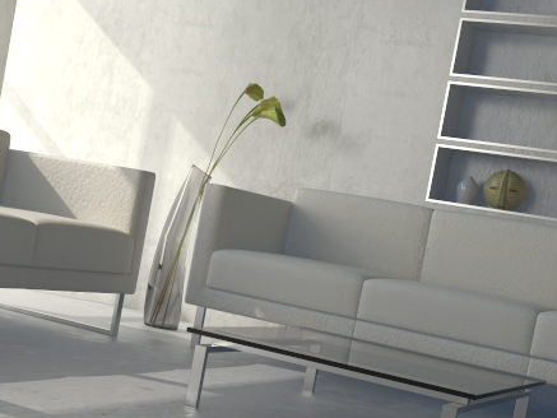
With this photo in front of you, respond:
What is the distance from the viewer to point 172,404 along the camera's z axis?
2739 mm

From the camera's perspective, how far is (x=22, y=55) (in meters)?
5.46

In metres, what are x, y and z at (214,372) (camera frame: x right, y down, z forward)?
(-0.20, 0.51, 3.46)

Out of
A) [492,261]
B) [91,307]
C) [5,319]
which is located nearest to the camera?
[5,319]

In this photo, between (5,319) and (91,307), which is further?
(91,307)

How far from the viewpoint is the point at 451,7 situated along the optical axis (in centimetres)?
461

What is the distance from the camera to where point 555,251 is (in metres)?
4.12

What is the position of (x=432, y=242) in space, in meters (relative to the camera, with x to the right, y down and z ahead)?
(0.57, 0.13, 4.31)

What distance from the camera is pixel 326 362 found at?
2632 mm

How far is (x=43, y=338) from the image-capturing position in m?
3.50

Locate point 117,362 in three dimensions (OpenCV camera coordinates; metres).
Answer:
(-0.47, 0.45, 3.28)

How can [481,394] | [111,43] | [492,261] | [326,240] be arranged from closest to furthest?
[481,394], [492,261], [326,240], [111,43]

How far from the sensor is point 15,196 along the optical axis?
13.6 ft

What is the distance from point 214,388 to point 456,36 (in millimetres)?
2059

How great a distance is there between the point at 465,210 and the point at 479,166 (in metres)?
0.29

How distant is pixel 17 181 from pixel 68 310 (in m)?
0.63

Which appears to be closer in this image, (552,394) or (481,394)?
(481,394)

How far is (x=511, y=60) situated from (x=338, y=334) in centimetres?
179

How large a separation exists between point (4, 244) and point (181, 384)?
672 millimetres

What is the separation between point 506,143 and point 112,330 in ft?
5.96

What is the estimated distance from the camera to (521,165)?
4655mm

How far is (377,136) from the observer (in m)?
4.68

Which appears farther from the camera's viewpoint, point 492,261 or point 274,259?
point 492,261
